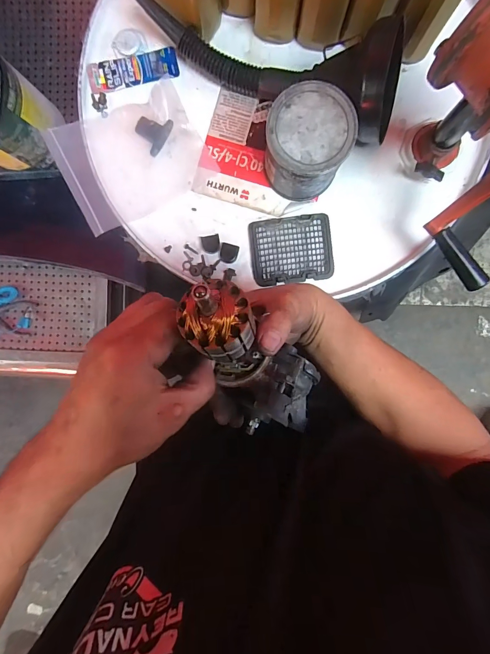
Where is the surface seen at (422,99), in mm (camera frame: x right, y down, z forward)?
(257, -330, 496)

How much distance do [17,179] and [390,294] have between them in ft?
3.393

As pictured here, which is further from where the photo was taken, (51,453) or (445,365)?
(445,365)

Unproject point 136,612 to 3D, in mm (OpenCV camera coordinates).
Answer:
(-60, 159, 190)

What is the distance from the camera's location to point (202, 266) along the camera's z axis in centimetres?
49.4

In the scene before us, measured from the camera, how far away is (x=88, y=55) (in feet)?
1.605

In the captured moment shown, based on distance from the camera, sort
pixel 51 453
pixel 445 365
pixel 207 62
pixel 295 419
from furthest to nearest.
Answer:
pixel 445 365
pixel 207 62
pixel 295 419
pixel 51 453

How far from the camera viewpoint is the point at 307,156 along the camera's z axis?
39.9 centimetres

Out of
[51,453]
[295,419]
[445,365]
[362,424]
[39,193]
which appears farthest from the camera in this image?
[445,365]

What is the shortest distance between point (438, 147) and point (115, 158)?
1.460 ft

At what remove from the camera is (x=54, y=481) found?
20.0 centimetres

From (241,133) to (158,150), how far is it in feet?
0.403

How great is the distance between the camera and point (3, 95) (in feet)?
1.809

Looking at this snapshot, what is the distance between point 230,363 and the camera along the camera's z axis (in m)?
0.255

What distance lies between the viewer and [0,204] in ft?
2.309

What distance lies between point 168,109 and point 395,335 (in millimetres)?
1137

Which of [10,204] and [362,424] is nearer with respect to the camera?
[362,424]

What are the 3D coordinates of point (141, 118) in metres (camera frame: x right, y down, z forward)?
(-0.145, -0.292, 0.479)

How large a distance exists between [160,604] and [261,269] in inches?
15.24

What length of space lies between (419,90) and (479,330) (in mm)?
1180

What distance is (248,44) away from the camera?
0.495m

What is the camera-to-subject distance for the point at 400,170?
0.496 meters

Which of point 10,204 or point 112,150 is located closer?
point 112,150
